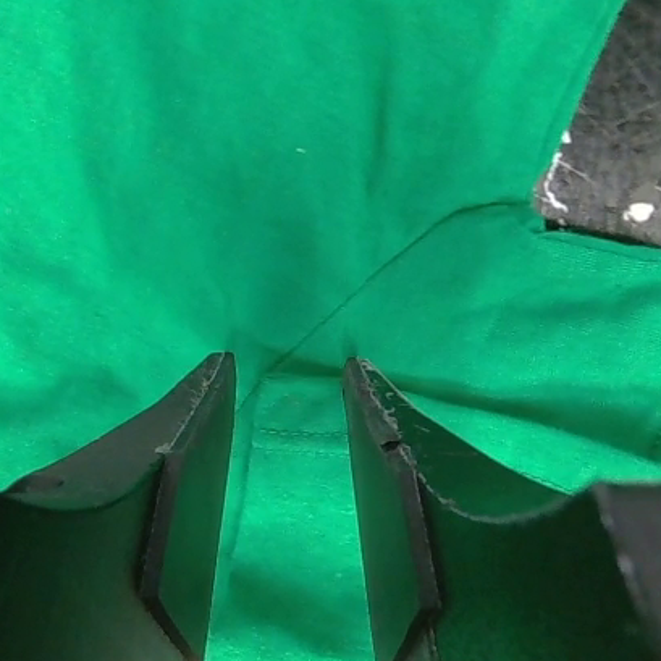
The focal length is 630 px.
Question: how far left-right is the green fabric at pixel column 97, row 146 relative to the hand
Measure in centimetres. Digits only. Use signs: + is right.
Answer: -4

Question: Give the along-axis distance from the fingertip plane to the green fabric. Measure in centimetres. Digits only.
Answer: 3

